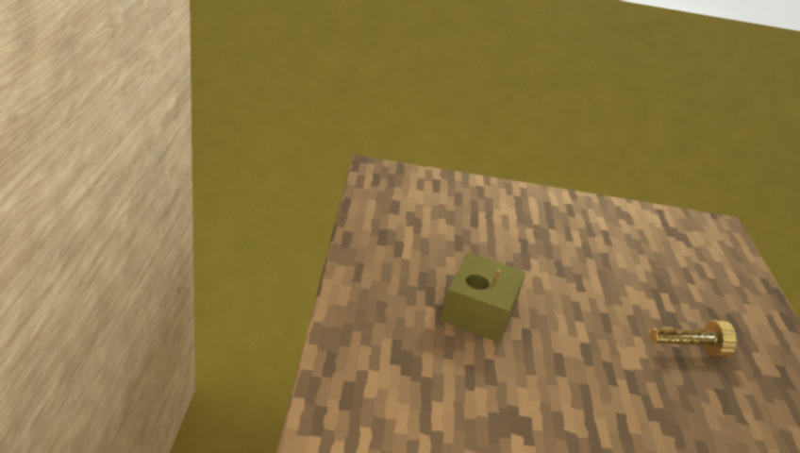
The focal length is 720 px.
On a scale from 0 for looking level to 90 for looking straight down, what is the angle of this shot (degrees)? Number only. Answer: 34
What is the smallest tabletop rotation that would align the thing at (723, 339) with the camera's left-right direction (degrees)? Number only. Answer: 5
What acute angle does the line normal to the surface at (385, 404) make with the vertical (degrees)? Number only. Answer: 0
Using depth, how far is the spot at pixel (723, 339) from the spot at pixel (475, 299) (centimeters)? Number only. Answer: 33.1
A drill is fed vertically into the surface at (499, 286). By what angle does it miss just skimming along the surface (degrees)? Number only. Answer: 90
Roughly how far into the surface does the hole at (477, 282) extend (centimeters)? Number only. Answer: 1.8
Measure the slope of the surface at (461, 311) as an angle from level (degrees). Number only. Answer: 90
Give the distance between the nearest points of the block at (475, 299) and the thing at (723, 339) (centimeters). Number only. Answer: 17.8
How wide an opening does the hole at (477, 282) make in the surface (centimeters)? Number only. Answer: 3.1
